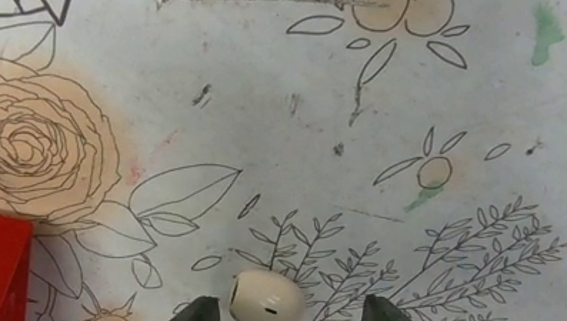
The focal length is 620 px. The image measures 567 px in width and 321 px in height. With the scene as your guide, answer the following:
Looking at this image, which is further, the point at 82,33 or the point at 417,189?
the point at 417,189

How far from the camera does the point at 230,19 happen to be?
11.9 centimetres

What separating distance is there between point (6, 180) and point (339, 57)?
74mm

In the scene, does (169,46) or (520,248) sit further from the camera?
(520,248)

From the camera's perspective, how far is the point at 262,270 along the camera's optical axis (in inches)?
5.88

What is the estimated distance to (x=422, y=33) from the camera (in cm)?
12.4

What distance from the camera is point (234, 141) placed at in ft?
0.432

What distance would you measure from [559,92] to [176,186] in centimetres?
8.5

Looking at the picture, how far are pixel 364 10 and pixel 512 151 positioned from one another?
48 mm

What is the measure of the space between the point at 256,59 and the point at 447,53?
3.8 centimetres

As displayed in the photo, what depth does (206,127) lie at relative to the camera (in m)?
0.129

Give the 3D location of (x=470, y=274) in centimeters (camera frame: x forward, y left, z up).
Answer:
(15.7, -4.8, -3.0)

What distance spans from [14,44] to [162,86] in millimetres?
27

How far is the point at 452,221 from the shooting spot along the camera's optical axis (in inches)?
5.81

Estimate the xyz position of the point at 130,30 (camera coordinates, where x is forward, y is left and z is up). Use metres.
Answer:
(0.118, 0.028, 0.024)

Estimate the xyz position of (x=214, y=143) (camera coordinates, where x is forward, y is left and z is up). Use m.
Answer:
(0.131, 0.014, 0.003)

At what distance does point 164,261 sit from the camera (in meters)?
0.145

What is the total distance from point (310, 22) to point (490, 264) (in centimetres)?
7.9

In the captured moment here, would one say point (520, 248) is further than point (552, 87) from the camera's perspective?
Yes

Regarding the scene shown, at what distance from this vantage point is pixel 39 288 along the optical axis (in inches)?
5.73

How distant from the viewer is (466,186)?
143mm
